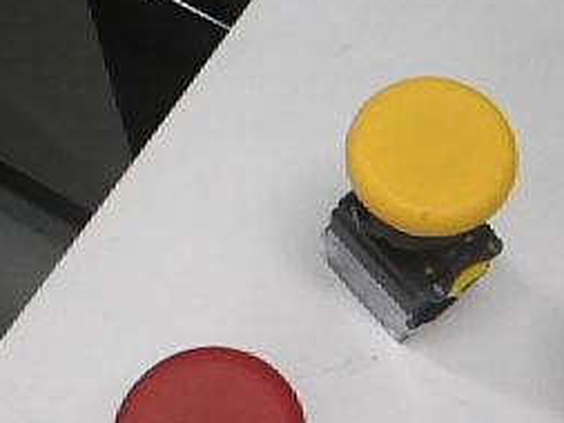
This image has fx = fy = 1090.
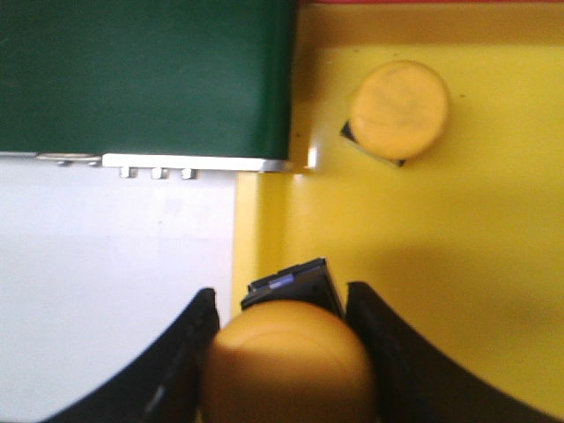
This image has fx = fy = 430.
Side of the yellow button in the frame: right.
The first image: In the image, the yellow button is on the right.
